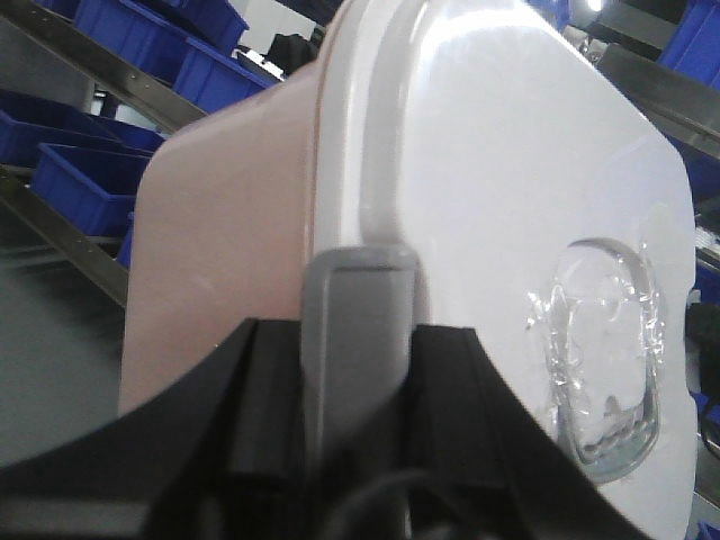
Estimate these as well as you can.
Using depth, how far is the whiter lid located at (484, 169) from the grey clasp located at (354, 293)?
Roughly 6.3cm in a straight line.
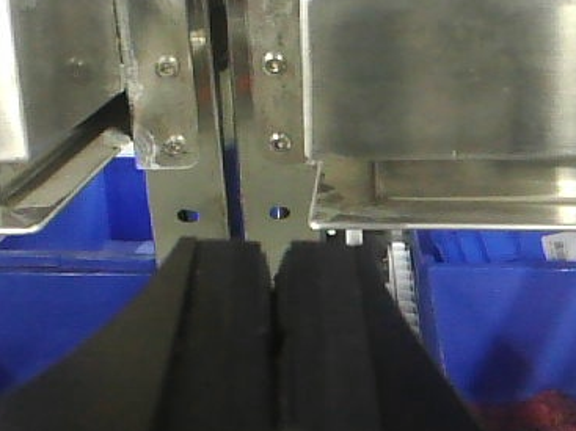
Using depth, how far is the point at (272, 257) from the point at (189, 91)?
Roughly 11.3cm in a straight line.
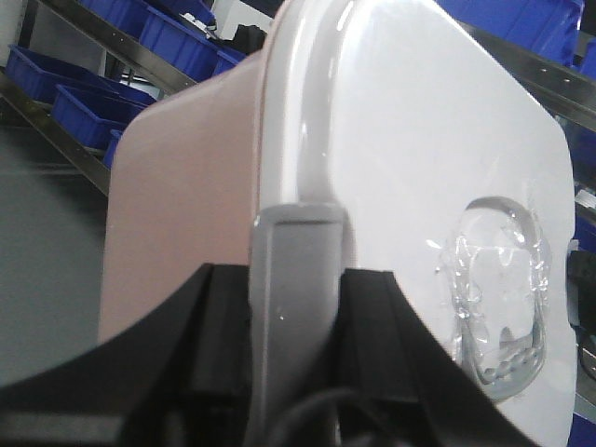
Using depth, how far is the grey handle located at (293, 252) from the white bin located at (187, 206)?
Roughly 8.3cm in a straight line.
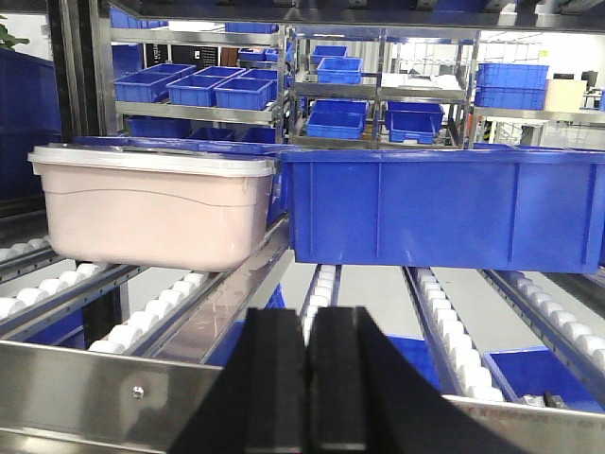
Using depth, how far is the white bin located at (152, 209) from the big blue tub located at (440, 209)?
Roughly 39.5cm in a straight line.
